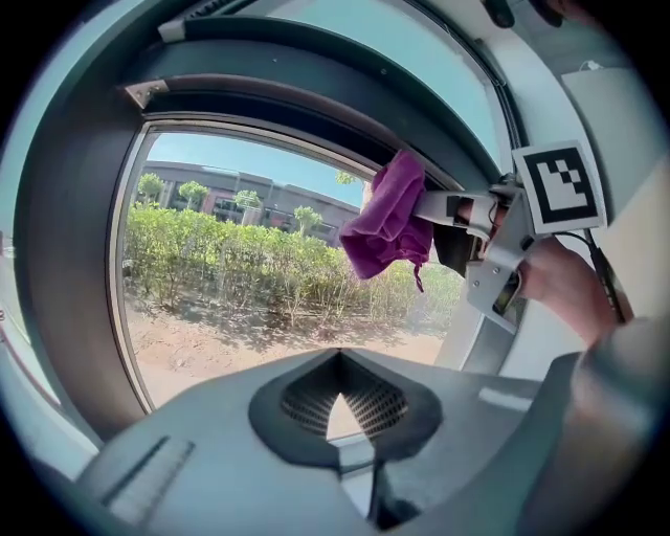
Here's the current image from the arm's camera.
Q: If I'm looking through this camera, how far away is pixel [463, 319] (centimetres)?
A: Close to 49.5 centimetres.
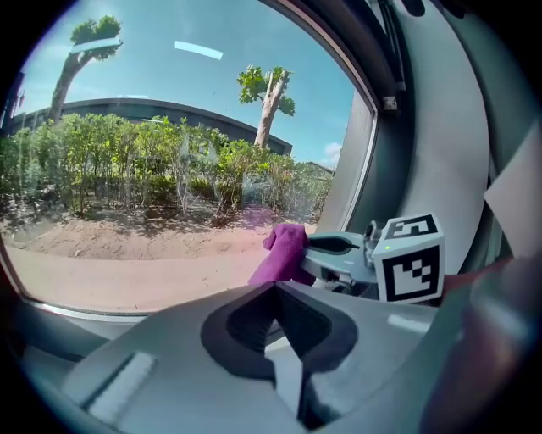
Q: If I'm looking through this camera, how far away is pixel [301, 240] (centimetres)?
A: Close to 16.9 centimetres.
